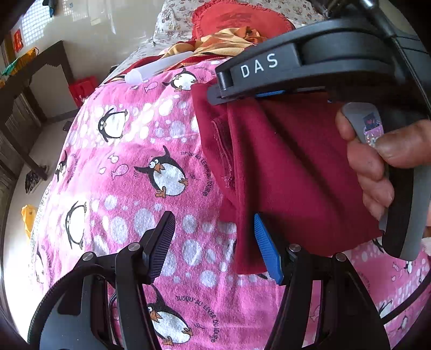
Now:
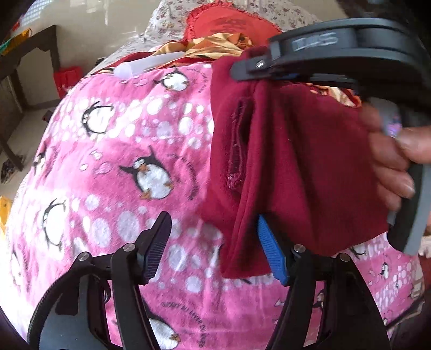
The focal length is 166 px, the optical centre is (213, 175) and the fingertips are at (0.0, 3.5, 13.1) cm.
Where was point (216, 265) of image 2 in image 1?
[231, 259]
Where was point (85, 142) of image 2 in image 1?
[102, 148]
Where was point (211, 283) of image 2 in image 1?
[225, 277]
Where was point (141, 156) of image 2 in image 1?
[156, 156]
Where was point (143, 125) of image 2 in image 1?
[156, 127]
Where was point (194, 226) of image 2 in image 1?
[209, 221]
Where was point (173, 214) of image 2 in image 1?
[187, 210]
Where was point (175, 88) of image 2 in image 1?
[184, 88]
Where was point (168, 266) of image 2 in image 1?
[183, 261]
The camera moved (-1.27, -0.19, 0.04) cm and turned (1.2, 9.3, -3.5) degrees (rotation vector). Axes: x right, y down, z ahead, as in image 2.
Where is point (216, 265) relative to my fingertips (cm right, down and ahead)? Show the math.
Match in image 1: (231, 259)
Lens distortion: large, but it has little effect on this depth
Without the rotation = (231, 259) rotated by (-1.2, -9.3, 3.5) degrees = (199, 263)
Disparity in x = 199 − 216 = -17 px
Pixels from centre = 199 − 213 = -14 px
Depth = (focal length × move right − pixels from centre × move ahead) / disparity = (166 × (-1.27) − (-14) × 0.04) / (-17) = (-210.82 − (-0.56)) / (-17) = -210.26 / (-17) = 12.4 cm
Right of the camera ≈ 0.3 cm
Down from the camera ≈ 7.4 cm
From the fingertips = (right, down, depth) − fingertips = (0.3, 7.4, 12.4) − (0.0, 3.5, 13.1) = (0.3, 3.9, -0.7) cm
Would the fingertips close on that exact spot? no
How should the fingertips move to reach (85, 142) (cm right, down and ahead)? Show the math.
Match in image 1: (102, 148)
Lens distortion: too large to triangulate
Depth ≈ 15.8 cm
Right of the camera ≈ -15.9 cm
Down from the camera ≈ -4.1 cm
From the fingertips = (right, down, depth) − fingertips = (-15.9, -4.1, 15.8) − (0.0, 3.5, 13.1) = (-15.9, -7.6, 2.7) cm
Would the fingertips close on that exact spot? no
